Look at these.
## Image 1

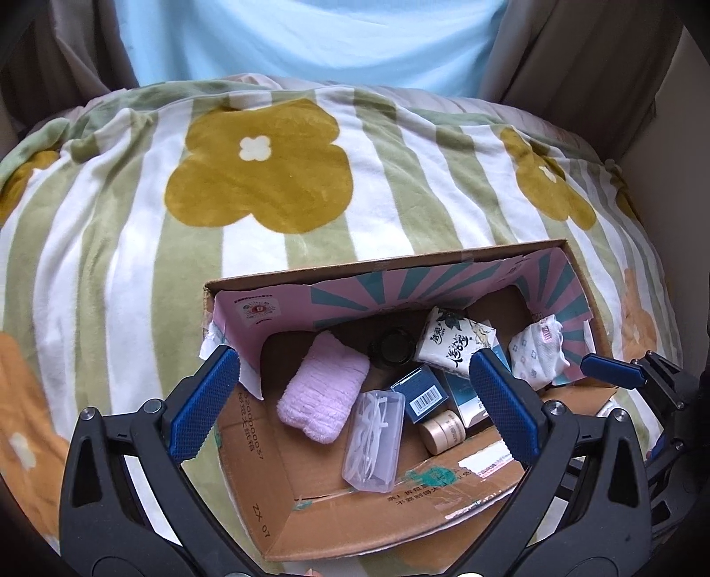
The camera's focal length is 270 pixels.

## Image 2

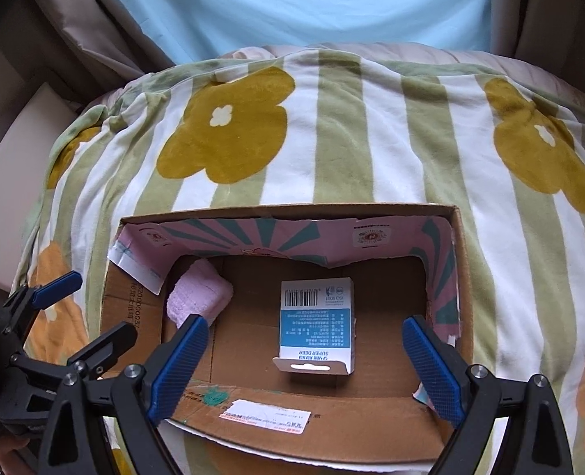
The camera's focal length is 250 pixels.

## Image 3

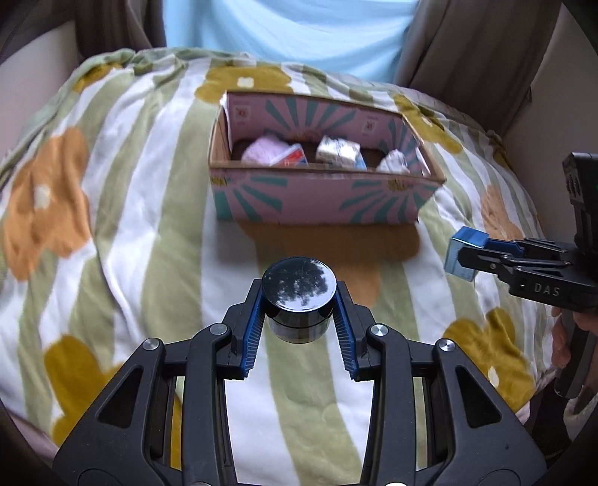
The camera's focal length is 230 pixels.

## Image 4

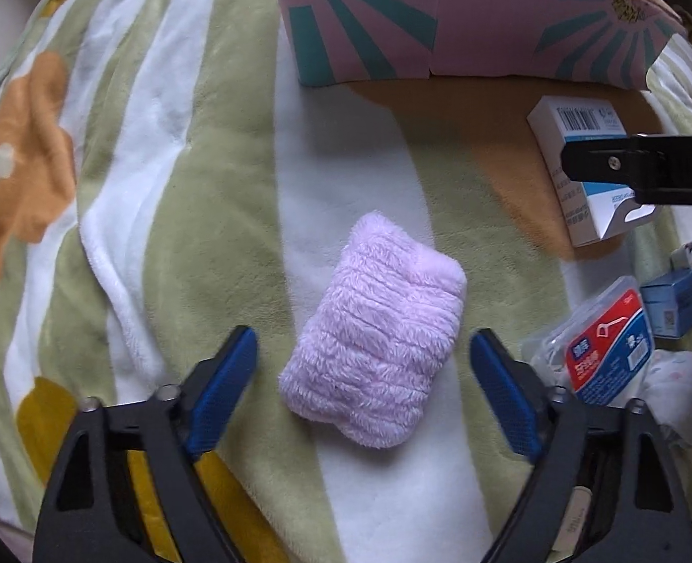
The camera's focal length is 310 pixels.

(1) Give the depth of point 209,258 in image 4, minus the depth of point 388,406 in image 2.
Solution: -1.7 inches
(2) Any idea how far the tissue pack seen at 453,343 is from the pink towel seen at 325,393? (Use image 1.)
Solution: around 4.1 inches
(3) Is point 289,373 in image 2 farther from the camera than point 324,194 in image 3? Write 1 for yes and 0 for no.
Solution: 0
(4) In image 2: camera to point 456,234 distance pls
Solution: around 5.5 inches
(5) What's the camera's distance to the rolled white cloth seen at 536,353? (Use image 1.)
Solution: around 8.5 inches
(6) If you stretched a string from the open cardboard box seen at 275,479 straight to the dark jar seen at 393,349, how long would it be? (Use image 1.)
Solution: around 5.6 inches
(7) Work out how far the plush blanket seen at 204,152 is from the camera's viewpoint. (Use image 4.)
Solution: around 5.9 inches
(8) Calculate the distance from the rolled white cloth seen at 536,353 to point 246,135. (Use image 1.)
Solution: around 17.0 inches
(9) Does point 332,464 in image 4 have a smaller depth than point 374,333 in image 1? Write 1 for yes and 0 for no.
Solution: 1
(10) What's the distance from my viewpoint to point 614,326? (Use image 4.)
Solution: around 3.9 inches
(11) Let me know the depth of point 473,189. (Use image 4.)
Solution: around 5.2 inches
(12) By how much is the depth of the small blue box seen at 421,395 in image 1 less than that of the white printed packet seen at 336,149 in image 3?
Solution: 5.7 inches
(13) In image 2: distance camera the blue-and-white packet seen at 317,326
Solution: around 8.2 inches
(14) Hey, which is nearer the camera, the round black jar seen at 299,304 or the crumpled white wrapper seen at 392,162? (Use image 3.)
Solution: the round black jar
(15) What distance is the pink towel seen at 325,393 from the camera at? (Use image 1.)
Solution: around 7.1 inches
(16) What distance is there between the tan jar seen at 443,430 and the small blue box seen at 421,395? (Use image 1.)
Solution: around 1.5 inches
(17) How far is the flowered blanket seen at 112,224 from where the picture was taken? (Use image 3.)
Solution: around 9.5 inches
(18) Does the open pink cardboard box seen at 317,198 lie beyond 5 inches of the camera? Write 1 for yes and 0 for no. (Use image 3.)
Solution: 1
